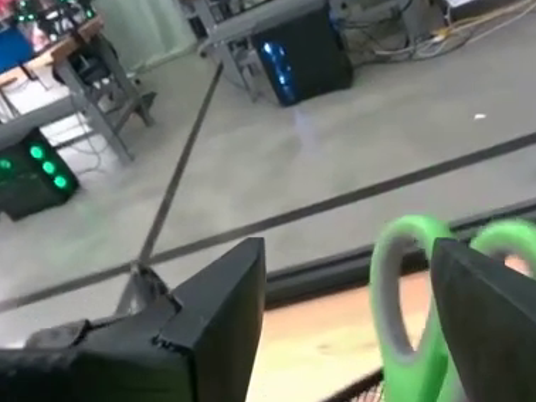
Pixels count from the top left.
Distance from the claw tips to the scissors is estimated at 56 millimeters.
